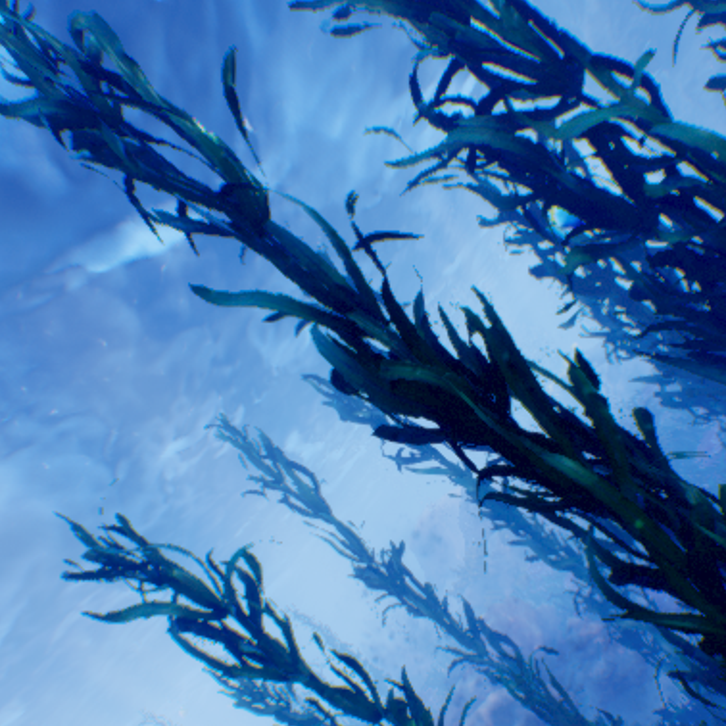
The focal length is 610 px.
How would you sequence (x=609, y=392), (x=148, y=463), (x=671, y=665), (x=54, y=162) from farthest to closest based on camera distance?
(x=609, y=392), (x=148, y=463), (x=54, y=162), (x=671, y=665)

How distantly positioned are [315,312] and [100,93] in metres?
1.56

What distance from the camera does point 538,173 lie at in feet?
13.9

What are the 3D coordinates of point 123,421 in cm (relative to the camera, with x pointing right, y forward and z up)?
(-599, 1639, -164)

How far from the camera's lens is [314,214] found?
9.58 feet

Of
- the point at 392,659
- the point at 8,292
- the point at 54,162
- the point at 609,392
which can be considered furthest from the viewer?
the point at 392,659

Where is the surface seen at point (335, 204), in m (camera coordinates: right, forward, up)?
(-0.66, 18.64, 4.33)

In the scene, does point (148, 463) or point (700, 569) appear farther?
point (148, 463)

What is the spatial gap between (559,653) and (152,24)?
613 inches

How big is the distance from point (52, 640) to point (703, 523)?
2406cm

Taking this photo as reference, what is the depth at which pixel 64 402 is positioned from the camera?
45.7 ft

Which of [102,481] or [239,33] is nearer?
[239,33]

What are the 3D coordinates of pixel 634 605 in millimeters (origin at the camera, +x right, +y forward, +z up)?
(1166, 2395, -1041)

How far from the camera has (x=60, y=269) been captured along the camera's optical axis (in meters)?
11.6

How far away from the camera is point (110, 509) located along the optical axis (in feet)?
61.7

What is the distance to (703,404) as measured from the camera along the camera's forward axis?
839 cm

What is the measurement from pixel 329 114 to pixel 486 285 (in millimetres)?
33801

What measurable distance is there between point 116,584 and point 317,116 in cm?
1781

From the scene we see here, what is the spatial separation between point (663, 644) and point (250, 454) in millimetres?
6949

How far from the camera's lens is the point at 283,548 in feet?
156

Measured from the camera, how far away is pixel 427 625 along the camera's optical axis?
40123 mm

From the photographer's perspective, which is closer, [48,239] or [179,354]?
[48,239]

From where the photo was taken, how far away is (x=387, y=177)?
2043cm
